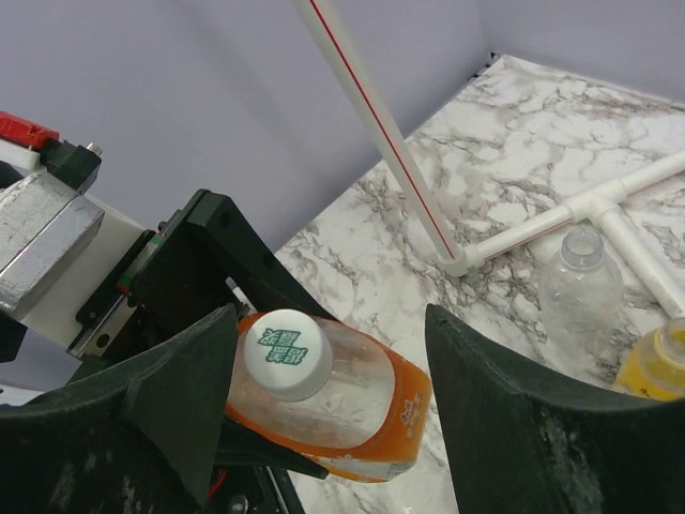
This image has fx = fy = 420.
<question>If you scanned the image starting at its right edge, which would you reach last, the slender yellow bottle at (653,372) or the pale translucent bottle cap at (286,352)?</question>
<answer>the pale translucent bottle cap</answer>
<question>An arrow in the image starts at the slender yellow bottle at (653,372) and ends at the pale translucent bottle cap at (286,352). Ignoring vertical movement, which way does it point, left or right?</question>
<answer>left</answer>
